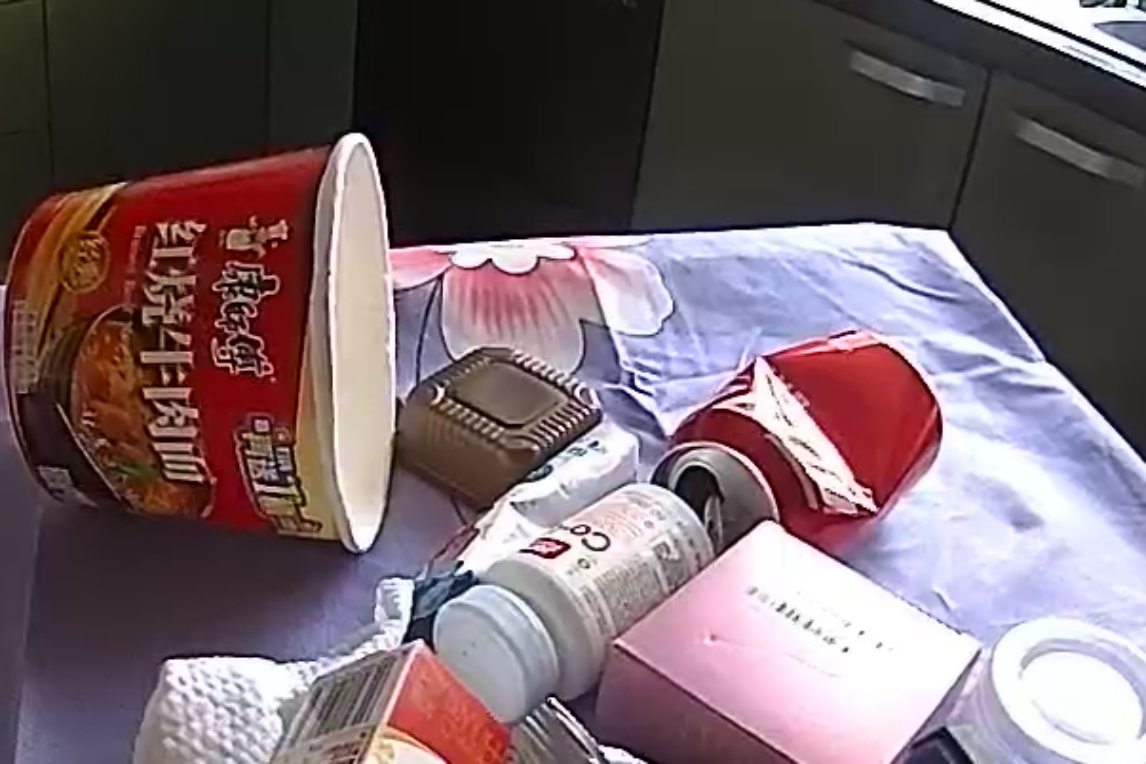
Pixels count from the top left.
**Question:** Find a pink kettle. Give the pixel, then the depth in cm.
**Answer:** I don't see a pink kettle.

